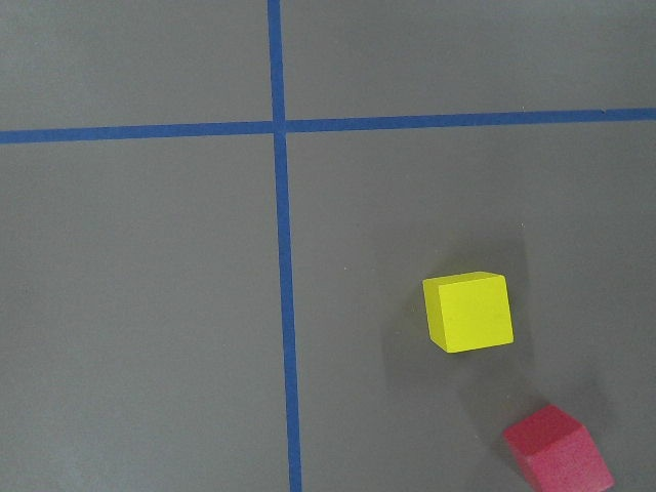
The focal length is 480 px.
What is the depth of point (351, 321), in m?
0.390
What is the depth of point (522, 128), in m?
0.392
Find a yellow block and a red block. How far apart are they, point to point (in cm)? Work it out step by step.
Yellow block: at (467, 310), depth ≈ 34.2 cm
Red block: at (559, 458), depth ≈ 34.4 cm
Gap in the image plane ≈ 12.7 cm
Depth gap = 34.4 − 34.2 = 0.2 cm
Total distance = √(gap in the image plane² + depth gap²) = √(12.7² + 0.2²) = 12.7 cm
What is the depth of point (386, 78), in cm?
38.8
